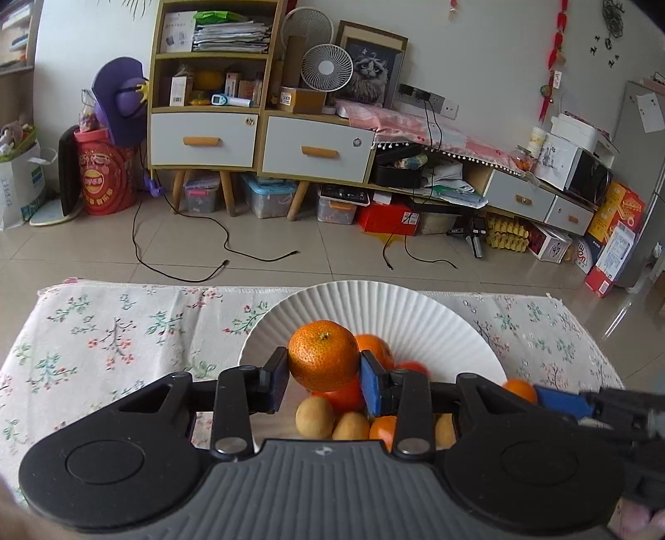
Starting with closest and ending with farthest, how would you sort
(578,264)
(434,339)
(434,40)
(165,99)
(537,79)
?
(434,339)
(165,99)
(434,40)
(537,79)
(578,264)

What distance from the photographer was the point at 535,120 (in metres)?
1.186

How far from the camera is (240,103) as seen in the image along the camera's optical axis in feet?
2.781

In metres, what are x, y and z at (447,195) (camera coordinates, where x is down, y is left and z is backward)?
(-0.348, -0.485, -1.105)

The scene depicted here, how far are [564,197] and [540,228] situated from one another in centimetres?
22.5

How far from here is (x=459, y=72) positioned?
1.049 metres

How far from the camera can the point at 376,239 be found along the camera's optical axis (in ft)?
3.832

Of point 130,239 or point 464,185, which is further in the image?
point 464,185

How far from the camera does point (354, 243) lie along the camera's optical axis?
1.118 meters

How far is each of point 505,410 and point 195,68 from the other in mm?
1206

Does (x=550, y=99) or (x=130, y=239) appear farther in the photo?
(x=550, y=99)

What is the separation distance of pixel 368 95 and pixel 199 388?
129.6 cm

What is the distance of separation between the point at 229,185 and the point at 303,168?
0.888 ft

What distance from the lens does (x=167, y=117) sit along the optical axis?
79.2 cm

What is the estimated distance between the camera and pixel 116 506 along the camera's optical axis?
35 mm

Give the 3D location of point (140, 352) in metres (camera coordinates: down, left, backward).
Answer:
(0.058, 0.158, -0.230)

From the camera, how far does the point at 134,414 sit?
6.3 centimetres

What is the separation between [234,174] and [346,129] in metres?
0.427

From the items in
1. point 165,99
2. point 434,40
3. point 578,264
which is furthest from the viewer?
point 578,264

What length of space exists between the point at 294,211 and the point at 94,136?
83.0 cm

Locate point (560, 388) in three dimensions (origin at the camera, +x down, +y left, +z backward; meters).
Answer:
(0.125, -0.285, -0.275)

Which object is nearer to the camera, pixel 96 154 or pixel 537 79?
pixel 96 154

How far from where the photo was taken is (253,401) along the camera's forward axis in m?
0.103
